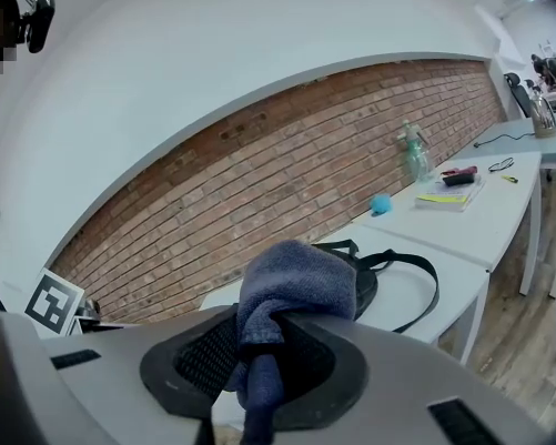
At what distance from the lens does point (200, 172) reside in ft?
2.280

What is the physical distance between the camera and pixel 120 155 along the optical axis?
50.0 centimetres

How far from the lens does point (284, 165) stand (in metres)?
0.734

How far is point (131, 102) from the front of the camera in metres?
0.469

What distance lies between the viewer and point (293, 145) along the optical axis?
72.7 cm

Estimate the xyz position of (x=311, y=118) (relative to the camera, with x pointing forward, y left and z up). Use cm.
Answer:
(71.9, -16.7, 49.2)

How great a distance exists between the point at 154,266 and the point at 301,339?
37.02 inches

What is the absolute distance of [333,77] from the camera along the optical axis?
2.294 ft

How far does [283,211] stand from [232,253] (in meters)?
0.310

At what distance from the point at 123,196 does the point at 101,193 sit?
147mm

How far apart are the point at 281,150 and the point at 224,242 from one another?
49.9 cm

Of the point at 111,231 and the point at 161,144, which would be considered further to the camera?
the point at 111,231

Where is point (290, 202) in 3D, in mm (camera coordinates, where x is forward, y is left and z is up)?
(757, -56, 91)

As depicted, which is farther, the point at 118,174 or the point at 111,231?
the point at 111,231

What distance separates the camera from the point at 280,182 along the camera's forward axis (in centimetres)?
74.1

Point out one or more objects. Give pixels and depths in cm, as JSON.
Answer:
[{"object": "backpack", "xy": [372, 284], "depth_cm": 34.1}, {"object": "cloth", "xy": [296, 282], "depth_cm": 9.3}]

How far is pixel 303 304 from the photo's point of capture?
0.294 feet
